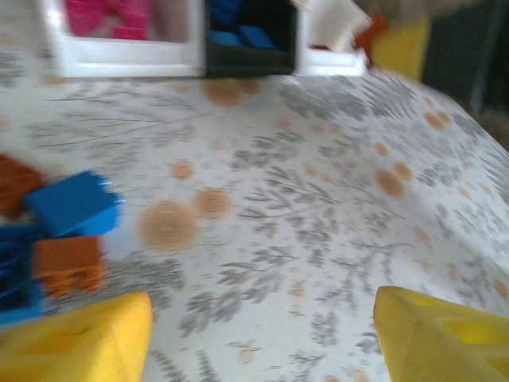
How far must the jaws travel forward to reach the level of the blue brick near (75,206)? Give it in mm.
Around 89 mm forward.
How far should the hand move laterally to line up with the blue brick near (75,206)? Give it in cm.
I'd say 10.9 cm left.
